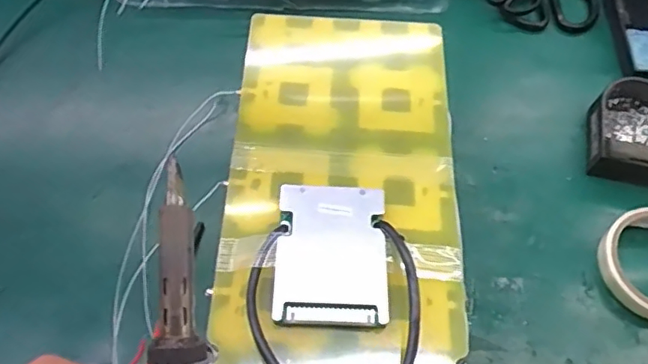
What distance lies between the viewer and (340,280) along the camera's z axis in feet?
1.00

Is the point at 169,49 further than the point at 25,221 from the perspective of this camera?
Yes

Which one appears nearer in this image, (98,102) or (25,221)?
(25,221)

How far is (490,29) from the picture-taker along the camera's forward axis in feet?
2.01

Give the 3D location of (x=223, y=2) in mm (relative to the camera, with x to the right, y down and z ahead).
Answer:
(-106, -191, 598)

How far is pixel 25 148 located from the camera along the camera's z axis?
50.4 cm

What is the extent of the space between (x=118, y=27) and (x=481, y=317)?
43.1 cm

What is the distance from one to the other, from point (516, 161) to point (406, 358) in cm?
29.4

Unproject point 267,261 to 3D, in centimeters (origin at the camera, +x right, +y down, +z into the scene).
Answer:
(-3.1, 4.3, 30.7)

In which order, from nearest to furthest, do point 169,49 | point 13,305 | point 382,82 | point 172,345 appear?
1. point 172,345
2. point 382,82
3. point 13,305
4. point 169,49

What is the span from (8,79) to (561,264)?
1.753ft

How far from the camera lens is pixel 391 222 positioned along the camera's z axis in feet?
1.06

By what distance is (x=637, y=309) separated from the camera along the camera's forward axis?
0.46 meters

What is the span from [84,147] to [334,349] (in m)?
0.33

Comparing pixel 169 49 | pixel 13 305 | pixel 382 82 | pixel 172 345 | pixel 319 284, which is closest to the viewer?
pixel 172 345

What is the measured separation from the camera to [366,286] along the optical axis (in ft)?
0.99

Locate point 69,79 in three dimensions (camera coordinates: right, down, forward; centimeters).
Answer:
(-25.4, -10.3, 56.2)

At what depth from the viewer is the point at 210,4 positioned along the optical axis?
1.958 ft

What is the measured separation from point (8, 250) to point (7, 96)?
177mm

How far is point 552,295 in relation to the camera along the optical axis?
465 mm

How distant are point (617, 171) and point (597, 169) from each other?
0.65 inches

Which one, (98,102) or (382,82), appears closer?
(382,82)

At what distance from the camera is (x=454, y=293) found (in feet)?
1.04
